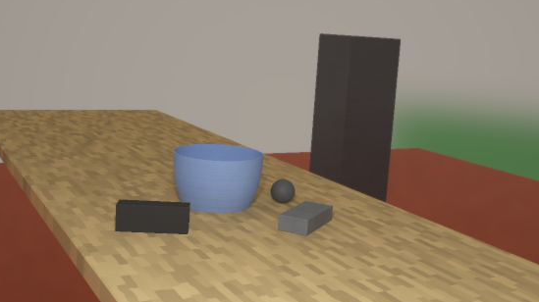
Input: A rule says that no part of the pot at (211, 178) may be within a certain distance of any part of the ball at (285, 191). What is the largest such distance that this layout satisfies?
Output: approximately 2.7 centimetres
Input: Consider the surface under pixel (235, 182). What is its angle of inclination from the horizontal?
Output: approximately 83 deg
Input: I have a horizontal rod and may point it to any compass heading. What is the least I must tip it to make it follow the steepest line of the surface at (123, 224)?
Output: approximately 90 deg
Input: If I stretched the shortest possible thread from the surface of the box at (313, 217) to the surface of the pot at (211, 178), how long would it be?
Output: approximately 8.1 centimetres
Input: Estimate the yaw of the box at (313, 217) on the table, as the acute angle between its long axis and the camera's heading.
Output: approximately 25 deg
